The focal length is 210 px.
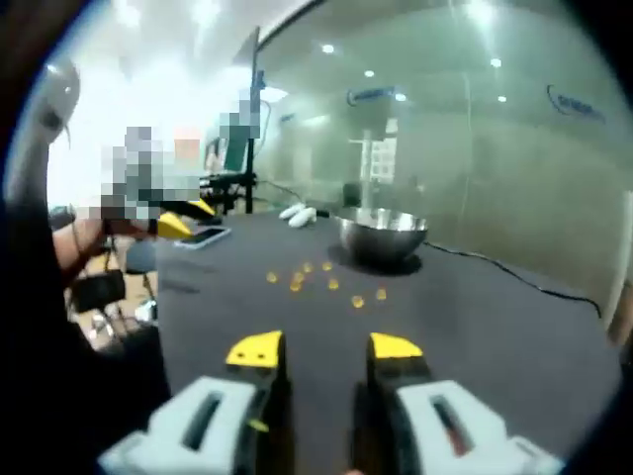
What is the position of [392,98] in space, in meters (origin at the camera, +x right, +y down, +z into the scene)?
(0.250, -0.532, 0.628)

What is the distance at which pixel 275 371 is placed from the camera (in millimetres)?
67

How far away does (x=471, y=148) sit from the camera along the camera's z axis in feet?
1.550

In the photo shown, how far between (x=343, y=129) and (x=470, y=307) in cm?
85.1

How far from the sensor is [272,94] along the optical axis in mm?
1251

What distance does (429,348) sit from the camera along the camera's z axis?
184mm

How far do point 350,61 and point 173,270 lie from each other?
104.9 cm

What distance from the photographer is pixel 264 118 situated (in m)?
1.381

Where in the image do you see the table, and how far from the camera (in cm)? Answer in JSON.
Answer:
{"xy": [475, 327], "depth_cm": 20.8}

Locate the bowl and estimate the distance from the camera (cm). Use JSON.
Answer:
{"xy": [381, 236], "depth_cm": 32.3}

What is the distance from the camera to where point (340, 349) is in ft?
0.622

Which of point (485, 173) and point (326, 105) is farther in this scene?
point (326, 105)

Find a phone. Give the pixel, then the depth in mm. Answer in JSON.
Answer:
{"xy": [203, 237], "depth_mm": 465}

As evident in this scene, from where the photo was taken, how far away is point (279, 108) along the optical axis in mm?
1202

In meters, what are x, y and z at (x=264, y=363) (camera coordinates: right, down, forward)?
(-0.025, 0.051, 0.072)

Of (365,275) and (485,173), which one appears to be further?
(485,173)

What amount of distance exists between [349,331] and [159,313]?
24.5 centimetres

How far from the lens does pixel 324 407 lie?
0.124m

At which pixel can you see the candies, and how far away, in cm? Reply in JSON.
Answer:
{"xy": [297, 282], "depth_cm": 32.0}

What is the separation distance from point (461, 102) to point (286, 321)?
0.741m

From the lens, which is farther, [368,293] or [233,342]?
[368,293]
